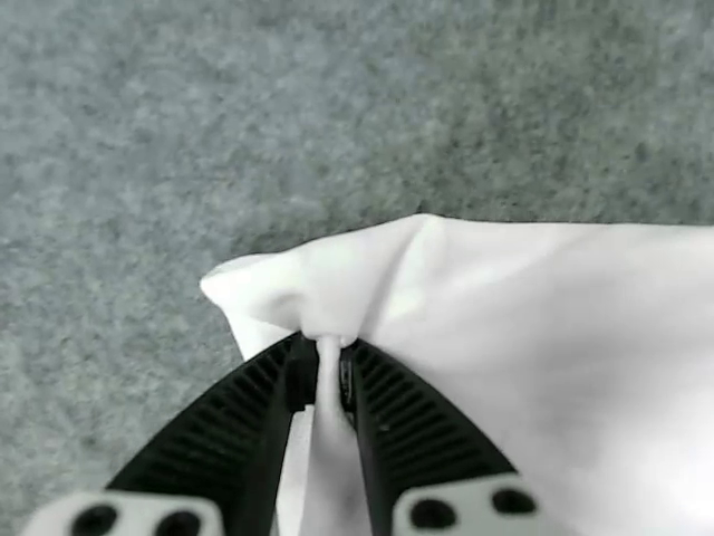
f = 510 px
**Question:** What's the depth to the white shirt at pixel (524, 335)?
**Answer:** Looking through the camera, the white shirt at pixel (524, 335) is about 124 mm away.

**Question:** Find the distance between the spot at (465, 241) and the white shirt at pixel (524, 335).
**Answer:** The direct distance between the spot at (465, 241) and the white shirt at pixel (524, 335) works out to 29 mm.

**Question:** Find the depth of the spot at (173, 49).
**Answer:** Along the camera's viewing axis, the spot at (173, 49) is 107 mm out.

**Question:** distance camera the spot at (465, 241)
**Answer:** From where the picture was taken, the spot at (465, 241) is about 117 mm away.

**Question:** Quick one: depth of the spot at (88, 238)?
**Answer:** The spot at (88, 238) sits 114 mm from the camera.

**Question:** How far into the scene is the spot at (181, 338), counting from the camera?
**Answer:** The spot at (181, 338) sits 120 mm from the camera.

**Question:** Say the depth of the spot at (330, 381).
**Answer:** The range from the camera to the spot at (330, 381) is 120 mm.

**Question:** does the camera sit more than 70 mm from the spot at (510, 345)
(yes/no)
**Answer:** yes

